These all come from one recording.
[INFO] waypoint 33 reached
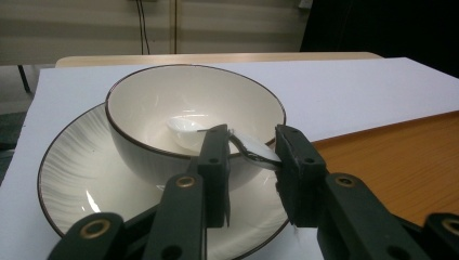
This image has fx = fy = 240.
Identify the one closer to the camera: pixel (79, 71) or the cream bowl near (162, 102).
the cream bowl near (162, 102)
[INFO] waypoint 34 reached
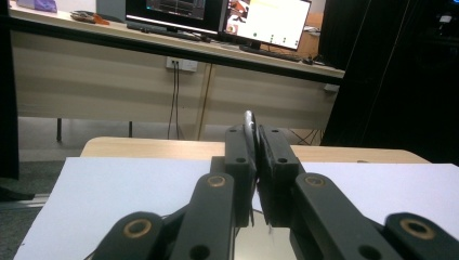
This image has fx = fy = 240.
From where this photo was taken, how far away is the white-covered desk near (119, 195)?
250 millimeters
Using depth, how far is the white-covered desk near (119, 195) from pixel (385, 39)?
1452 millimeters
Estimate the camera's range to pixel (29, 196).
983 millimeters
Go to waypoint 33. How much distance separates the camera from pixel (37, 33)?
1050 millimeters
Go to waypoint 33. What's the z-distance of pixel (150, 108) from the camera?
183 millimeters
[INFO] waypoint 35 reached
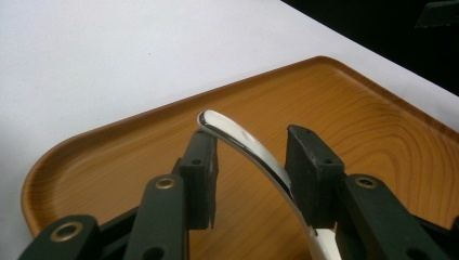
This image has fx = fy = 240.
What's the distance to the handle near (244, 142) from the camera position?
94 millimeters
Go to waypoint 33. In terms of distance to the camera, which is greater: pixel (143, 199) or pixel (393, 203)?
pixel (393, 203)
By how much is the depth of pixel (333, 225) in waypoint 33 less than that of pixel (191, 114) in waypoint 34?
1354 millimeters
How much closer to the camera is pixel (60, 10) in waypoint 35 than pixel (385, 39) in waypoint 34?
971 millimeters
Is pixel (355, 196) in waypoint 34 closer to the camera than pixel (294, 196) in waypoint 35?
no
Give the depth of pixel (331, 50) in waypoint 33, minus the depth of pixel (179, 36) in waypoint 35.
1194 millimeters
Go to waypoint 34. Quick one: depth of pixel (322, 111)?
1802 millimeters
